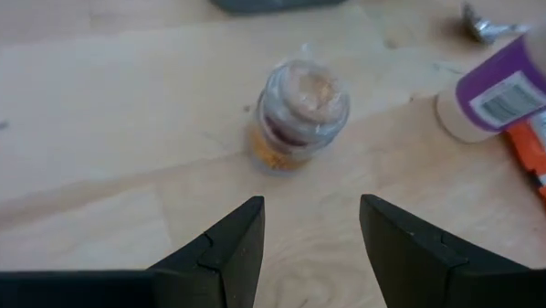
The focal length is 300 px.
foreground pick, the point at <238, 182> vs the point at <141, 246>	the point at <141, 246>
Distance (the point at <234, 52>, the point at <524, 245>)	229 millimeters
the point at <448, 229> camera depth	179 millimeters
the point at <523, 36> camera distance	159 millimeters
nearest to cam (the point at <194, 177>|the point at <234, 52>)	the point at <194, 177>
the point at <238, 182> / the point at <141, 246> distance	54 millimeters
